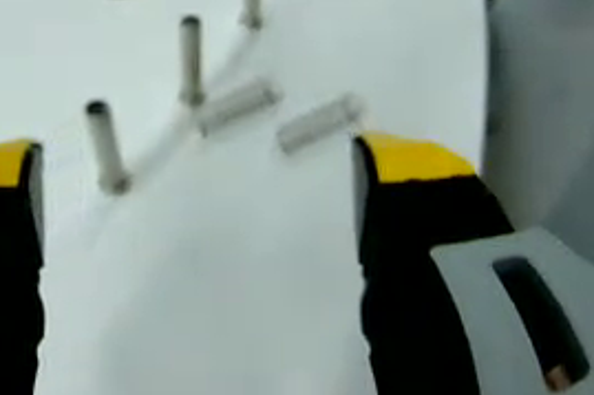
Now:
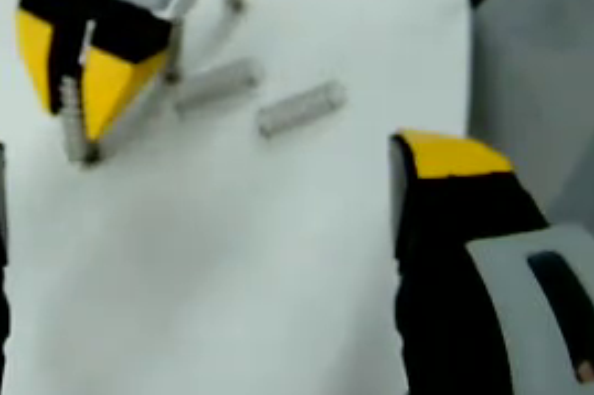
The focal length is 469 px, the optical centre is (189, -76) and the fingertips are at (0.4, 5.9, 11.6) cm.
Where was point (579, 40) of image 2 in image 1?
[592, 35]
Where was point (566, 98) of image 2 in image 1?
[578, 94]
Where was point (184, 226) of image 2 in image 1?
[212, 245]
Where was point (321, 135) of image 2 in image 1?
[340, 148]
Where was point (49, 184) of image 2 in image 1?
[82, 209]
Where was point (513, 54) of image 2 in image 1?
[527, 48]
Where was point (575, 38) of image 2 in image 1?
[588, 33]
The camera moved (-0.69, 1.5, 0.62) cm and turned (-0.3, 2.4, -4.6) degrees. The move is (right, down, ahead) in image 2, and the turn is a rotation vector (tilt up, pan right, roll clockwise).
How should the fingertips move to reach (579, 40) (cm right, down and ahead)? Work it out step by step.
In image 1: (592, 35)
Lens distortion: too large to triangulate
Depth ≈ 20.6 cm
Right of the camera ≈ 23.8 cm
Down from the camera ≈ 7.1 cm
Offset = (right, down, depth) - fingertips = (23.8, 7.1, 20.6) - (0.4, 5.9, 11.6) = (23.4, 1.2, 9.0) cm
If I closed now, would that point be between the fingertips? no
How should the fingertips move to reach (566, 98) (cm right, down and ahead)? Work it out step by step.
In image 1: (578, 94)
Lens distortion: too large to triangulate
Depth ≈ 18.8 cm
Right of the camera ≈ 21.4 cm
Down from the camera ≈ 9.8 cm
Offset = (right, down, depth) - fingertips = (21.4, 9.8, 18.8) - (0.4, 5.9, 11.6) = (21.0, 3.9, 7.2) cm
If I closed now, would that point be between the fingertips? no
